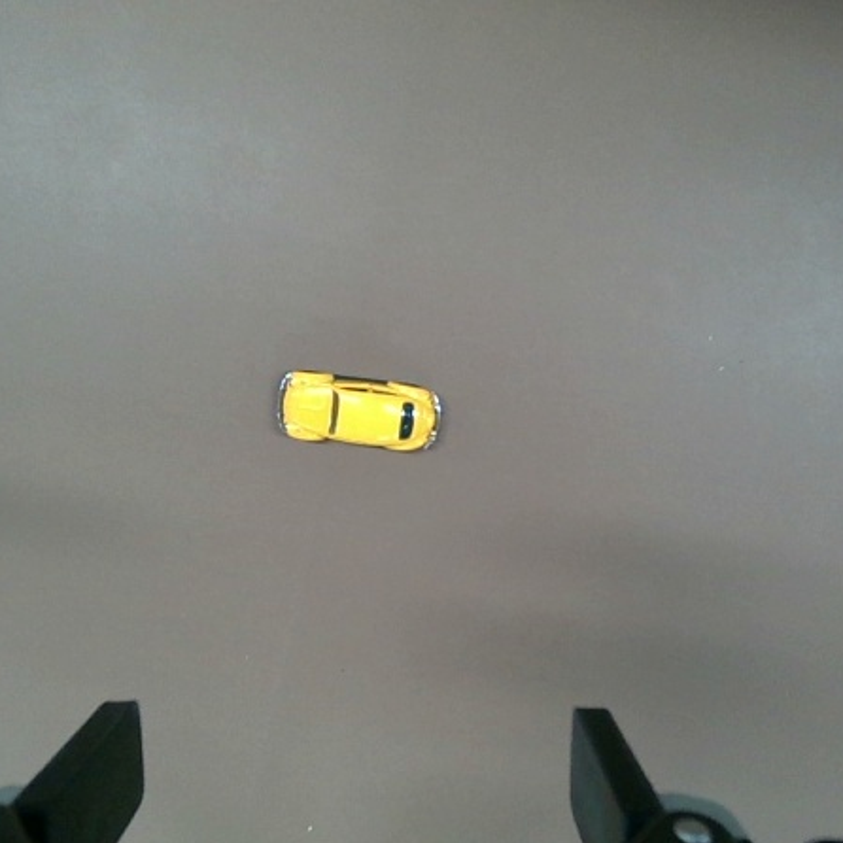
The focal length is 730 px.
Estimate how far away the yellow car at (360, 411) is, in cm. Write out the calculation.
Real size ~ 11.2 cm
Edge pixels: (278, 402), (439, 420)
Size in pixels = sqrt((439 - 278)**2 + (420 - 402)**2) = 162 px
Distance from the camera = focal length * real size / size in pixels = 730 * 11.2 / 162 = 50.5 cm
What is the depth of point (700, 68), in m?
0.48
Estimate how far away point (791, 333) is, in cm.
51.7
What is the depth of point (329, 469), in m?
0.54
